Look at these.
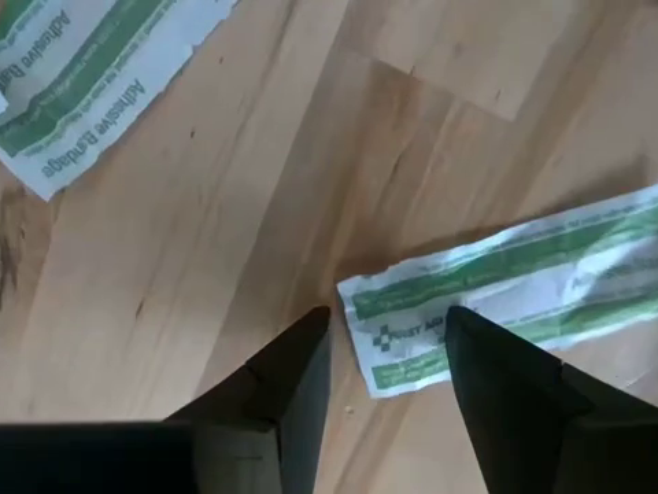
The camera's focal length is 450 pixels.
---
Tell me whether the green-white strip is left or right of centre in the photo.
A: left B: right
B
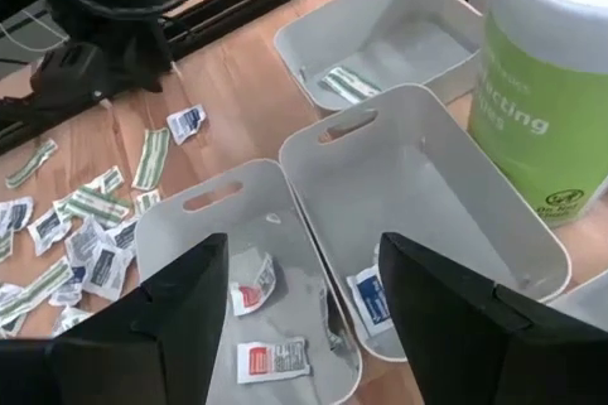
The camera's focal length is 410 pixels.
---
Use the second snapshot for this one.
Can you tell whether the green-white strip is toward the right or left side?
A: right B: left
B
